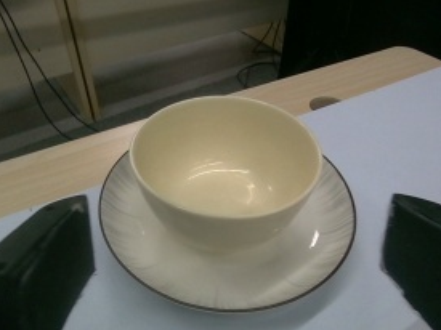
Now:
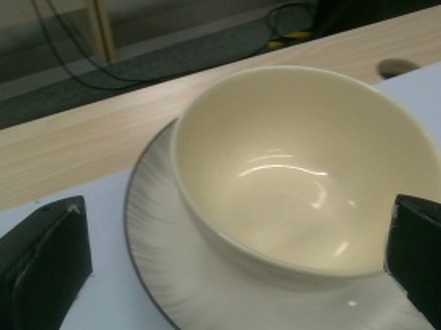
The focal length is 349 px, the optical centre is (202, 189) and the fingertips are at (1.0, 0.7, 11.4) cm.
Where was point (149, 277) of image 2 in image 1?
[120, 252]
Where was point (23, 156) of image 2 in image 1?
[19, 180]
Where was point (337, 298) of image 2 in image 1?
[265, 254]
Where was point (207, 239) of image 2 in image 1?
[165, 223]
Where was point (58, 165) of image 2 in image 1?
[48, 186]
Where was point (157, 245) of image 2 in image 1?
[126, 231]
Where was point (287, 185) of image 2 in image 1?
[223, 182]
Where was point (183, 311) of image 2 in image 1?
[147, 273]
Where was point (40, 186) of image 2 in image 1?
[34, 201]
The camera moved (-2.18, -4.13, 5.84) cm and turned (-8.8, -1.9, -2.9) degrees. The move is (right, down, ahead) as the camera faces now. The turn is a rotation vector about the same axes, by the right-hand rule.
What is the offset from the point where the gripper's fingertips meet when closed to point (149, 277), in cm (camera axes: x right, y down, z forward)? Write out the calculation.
Same point in image 1: (120, 252)
Lens distortion: small
Corrected for the turn = (120, 252) rotated by (8.8, 1.9, 2.9) degrees = (132, 194)
Parallax in y = 194 - 277 = -83 px
Pixels from centre = 194 - 189 = 5 px
Depth = (focal length * move down - pixels from centre * move ahead) / parallax = (349 * (-4.13) - 5 * 5.84) / (-83) = (-1441.37 - 29.2) / (-83) = -1470.57 / (-83) = 17.7 cm
Right of the camera = (x - centre x) * depth / focal length = (149 - 202) * 17.7 / 349 = -2.7 cm
Down from the camera = (y - centre y) * depth / focal length = (277 - 189) * 17.7 / 349 = 4.5 cm
From the fingertips = (right, down, depth) - fingertips = (-2.7, 4.5, 17.7) - (1.0, 0.7, 11.4) = (-3.7, 3.8, 6.3) cm
Would closing now pinch that exact spot? no
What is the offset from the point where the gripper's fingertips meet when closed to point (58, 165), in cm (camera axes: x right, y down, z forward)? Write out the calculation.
Same point in image 1: (48, 186)
Lens distortion: small
Corrected for the turn = (48, 186) rotated by (8.8, 1.9, 2.9) degrees = (61, 125)
Parallax in y = 125 - 165 = -40 px
Pixels from centre = 125 - 189 = -64 px
Depth = (focal length * move down - pixels from centre * move ahead) / parallax = (349 * (-4.13) - (-64) * 5.84) / (-40) = (-1441.37 - (-373.76)) / (-40) = -1067.61 / (-40) = 26.7 cm
Right of the camera = (x - centre x) * depth / focal length = (58 - 202) * 26.7 / 349 = -11.0 cm
Down from the camera = (y - centre y) * depth / focal length = (165 - 189) * 26.7 / 349 = -1.8 cm
From the fingertips = (right, down, depth) - fingertips = (-11.0, -1.8, 26.7) - (1.0, 0.7, 11.4) = (-12.0, -2.5, 15.3) cm
Would closing now pinch that exact spot? no
